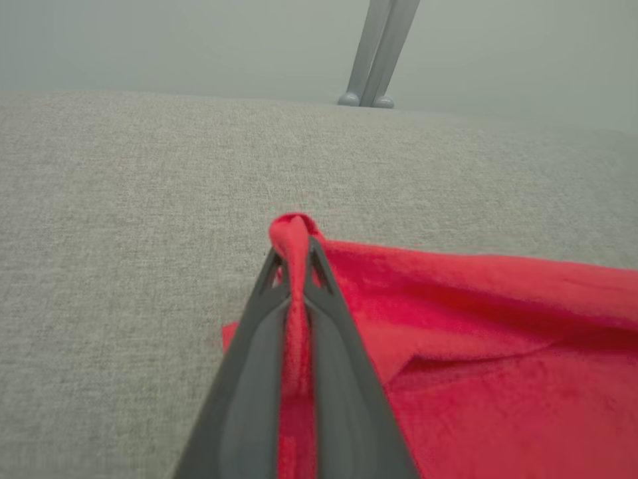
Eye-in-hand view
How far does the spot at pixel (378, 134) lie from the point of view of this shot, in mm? about 260 mm
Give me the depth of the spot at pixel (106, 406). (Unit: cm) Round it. about 10 cm
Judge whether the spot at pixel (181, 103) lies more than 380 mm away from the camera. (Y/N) N
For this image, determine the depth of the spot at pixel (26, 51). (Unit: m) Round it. about 0.42 m
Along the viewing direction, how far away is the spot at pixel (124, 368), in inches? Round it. about 4 in
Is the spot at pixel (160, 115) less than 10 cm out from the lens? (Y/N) N
